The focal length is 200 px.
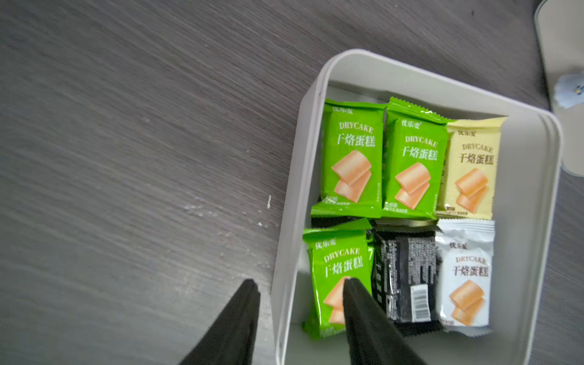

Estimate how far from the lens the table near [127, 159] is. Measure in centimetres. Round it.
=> 14 centimeters
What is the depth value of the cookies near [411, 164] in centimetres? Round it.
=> 15 centimeters
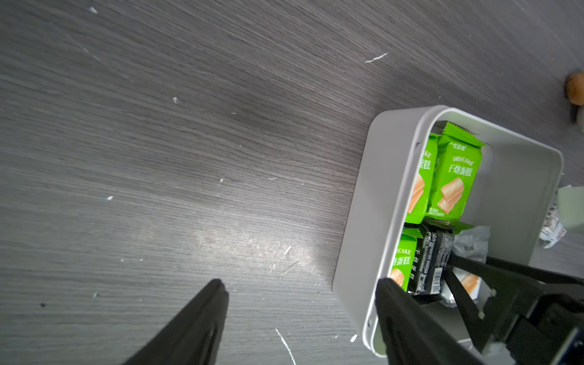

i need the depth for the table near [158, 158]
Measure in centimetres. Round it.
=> 14 centimeters
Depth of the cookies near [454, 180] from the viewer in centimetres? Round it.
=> 18 centimeters
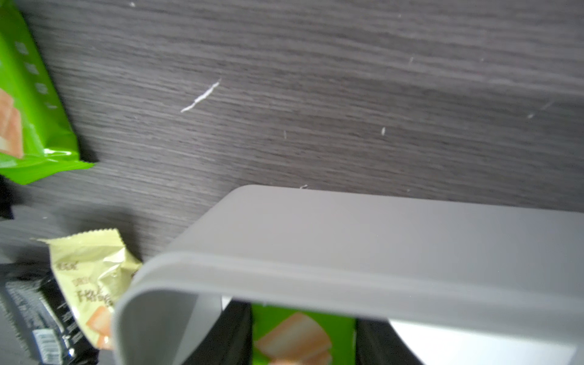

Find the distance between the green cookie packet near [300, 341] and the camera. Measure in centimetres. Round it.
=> 7 centimeters
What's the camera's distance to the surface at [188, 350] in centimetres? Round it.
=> 8 centimeters
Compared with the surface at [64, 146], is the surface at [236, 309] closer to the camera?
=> yes
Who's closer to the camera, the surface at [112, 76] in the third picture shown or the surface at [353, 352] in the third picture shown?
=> the surface at [353, 352] in the third picture shown
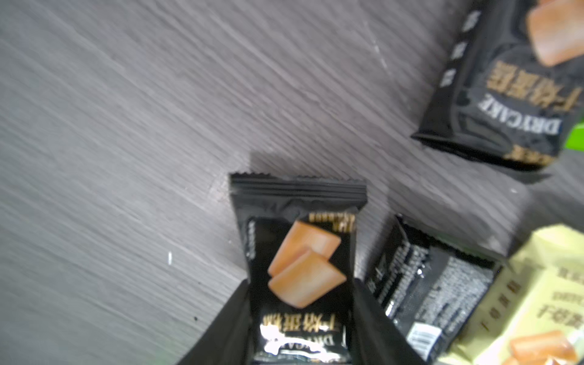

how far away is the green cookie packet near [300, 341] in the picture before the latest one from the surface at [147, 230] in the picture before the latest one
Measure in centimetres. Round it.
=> 10 centimeters
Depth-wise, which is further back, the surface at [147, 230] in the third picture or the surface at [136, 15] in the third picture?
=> the surface at [147, 230] in the third picture
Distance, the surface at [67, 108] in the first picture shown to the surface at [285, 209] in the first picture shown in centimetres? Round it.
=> 16 centimeters
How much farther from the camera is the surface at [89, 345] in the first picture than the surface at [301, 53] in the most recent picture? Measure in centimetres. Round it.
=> 6 centimeters
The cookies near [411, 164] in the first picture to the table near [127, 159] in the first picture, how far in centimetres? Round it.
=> 20 centimeters
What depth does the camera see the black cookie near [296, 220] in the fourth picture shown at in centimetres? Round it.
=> 7 centimeters
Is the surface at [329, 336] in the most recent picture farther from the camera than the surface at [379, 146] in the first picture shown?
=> no
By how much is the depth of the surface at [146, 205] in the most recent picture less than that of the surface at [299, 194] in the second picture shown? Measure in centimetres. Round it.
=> 8 centimeters
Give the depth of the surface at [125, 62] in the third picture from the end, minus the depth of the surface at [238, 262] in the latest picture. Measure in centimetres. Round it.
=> 2 centimeters
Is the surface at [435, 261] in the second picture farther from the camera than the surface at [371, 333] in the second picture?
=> yes
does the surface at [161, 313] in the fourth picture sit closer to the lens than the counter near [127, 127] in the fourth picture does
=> no
